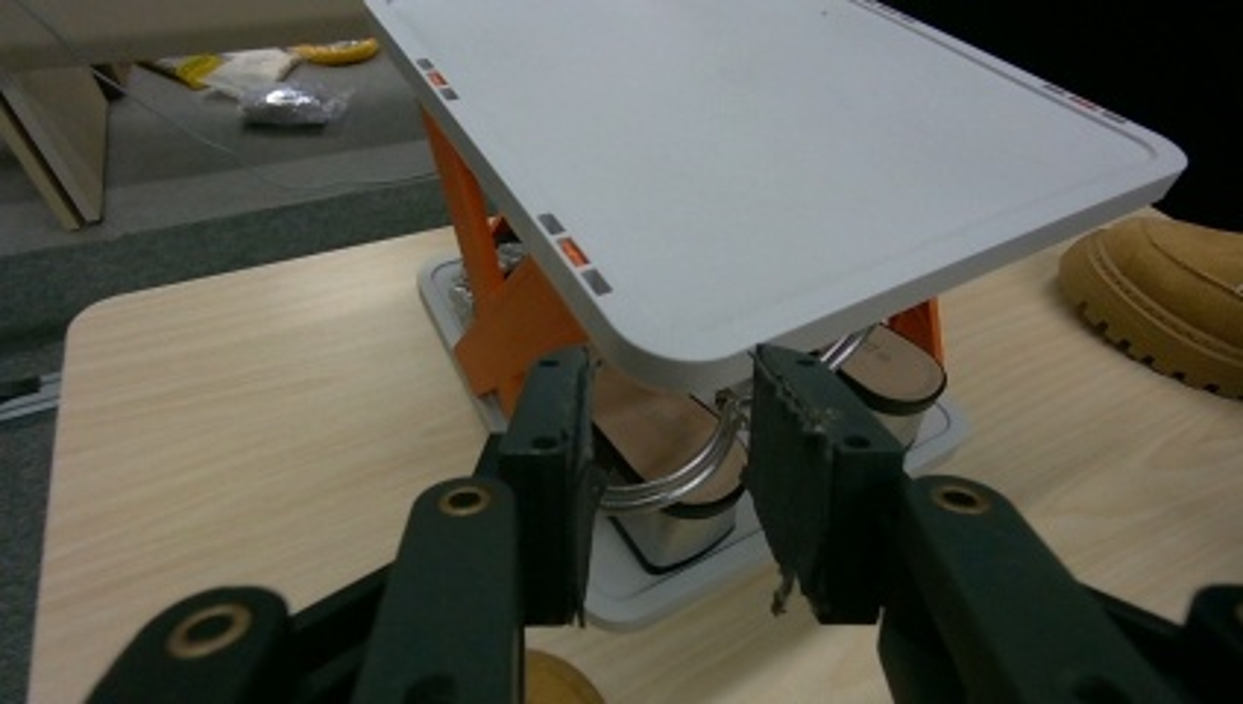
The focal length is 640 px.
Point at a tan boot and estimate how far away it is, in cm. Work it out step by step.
Position in the image: (1150, 277)
Endpoints: (1150, 218), (1150, 365)
Apparent size = 365 - 218 = 147 px
True size ~ 9.6 cm
Distance from the camera = focal length * true size / apparent size = 640 * 9.6 / 147 = 41.8 cm
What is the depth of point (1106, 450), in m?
0.365
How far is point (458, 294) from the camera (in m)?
0.340
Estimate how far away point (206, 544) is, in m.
0.278
